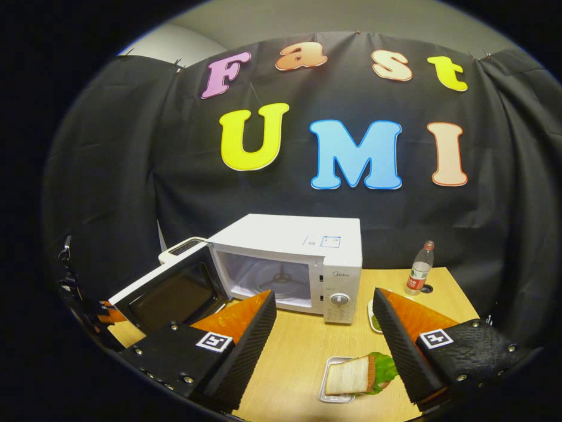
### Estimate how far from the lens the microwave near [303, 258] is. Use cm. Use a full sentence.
The camera is separated from the microwave near [303, 258] by 41.3 centimeters.

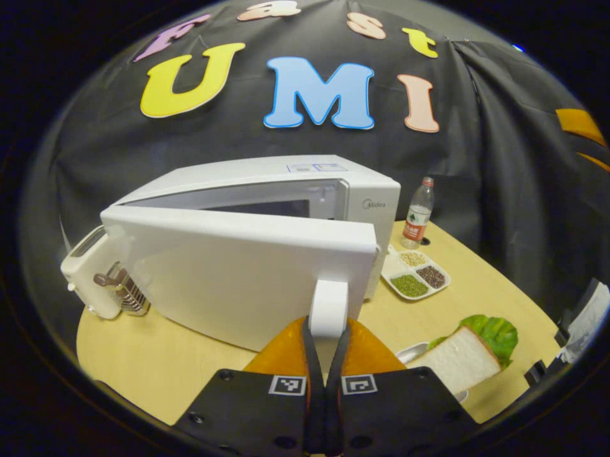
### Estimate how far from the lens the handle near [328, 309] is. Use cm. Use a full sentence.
The camera is separated from the handle near [328, 309] by 11.4 centimeters.

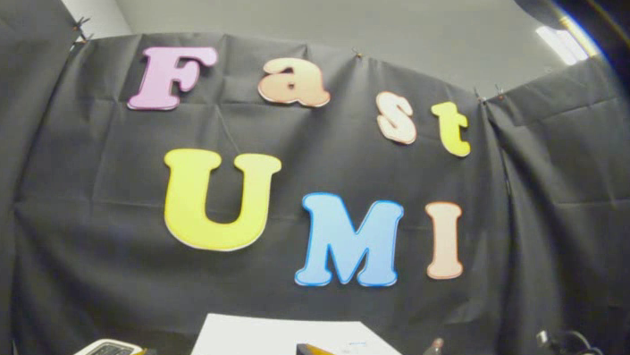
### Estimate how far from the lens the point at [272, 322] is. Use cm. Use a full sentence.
The camera is separated from the point at [272, 322] by 61.9 centimeters.

